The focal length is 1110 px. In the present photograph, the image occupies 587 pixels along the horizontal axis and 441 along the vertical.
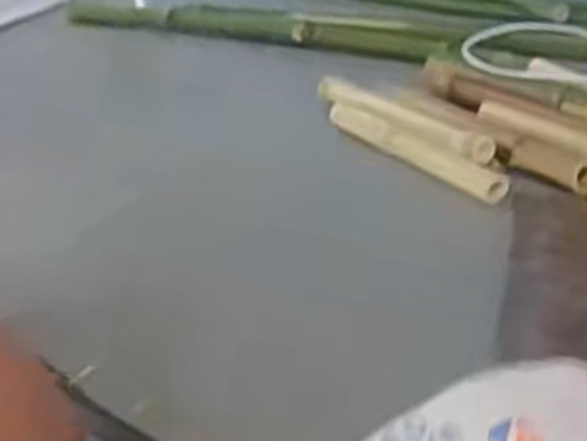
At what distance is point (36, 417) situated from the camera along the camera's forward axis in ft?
1.60

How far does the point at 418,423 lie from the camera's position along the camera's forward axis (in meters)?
0.36

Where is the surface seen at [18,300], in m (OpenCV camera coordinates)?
(-0.161, 0.048, 0.695)

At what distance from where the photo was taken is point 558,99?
2.518ft

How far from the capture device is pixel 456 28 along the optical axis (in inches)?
36.75

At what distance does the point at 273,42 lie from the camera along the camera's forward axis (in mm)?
991

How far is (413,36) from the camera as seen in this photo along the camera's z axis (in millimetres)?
934

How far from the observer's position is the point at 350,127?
0.79 metres

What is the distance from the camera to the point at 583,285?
1.942 ft

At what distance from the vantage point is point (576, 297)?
58.3 cm
